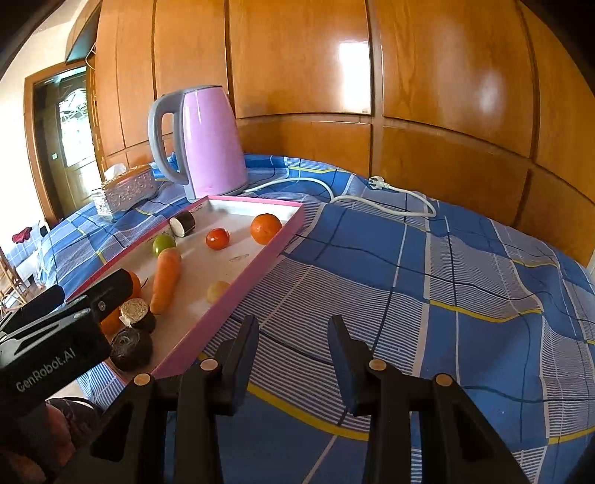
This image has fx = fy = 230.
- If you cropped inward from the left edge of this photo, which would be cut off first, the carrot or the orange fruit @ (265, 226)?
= the carrot
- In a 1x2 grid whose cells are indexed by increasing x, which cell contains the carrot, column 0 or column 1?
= column 0
